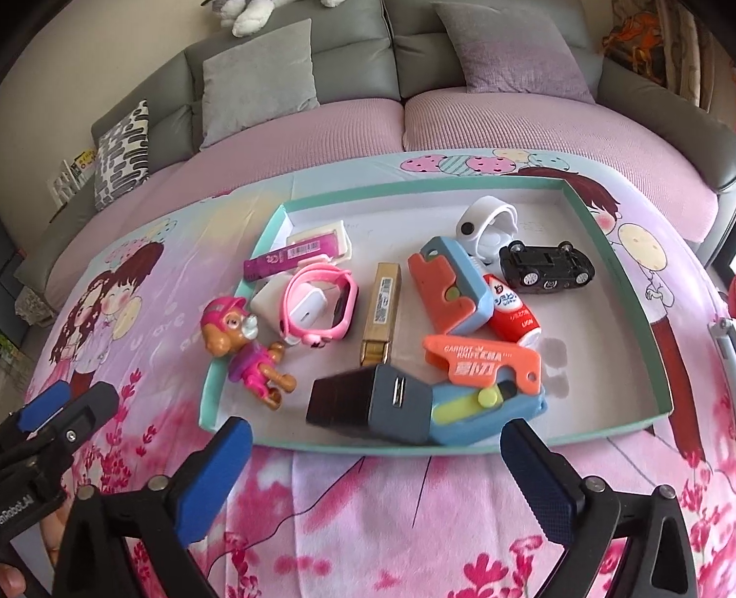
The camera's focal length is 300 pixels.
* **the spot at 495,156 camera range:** 0.34 m.
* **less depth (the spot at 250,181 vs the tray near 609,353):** The tray near 609,353.
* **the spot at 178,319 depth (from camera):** 0.27 m.
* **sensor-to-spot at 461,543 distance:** 0.11 m.
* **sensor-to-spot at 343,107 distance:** 0.69 m.
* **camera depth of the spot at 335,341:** 0.20 m.
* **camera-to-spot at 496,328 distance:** 0.17 m.
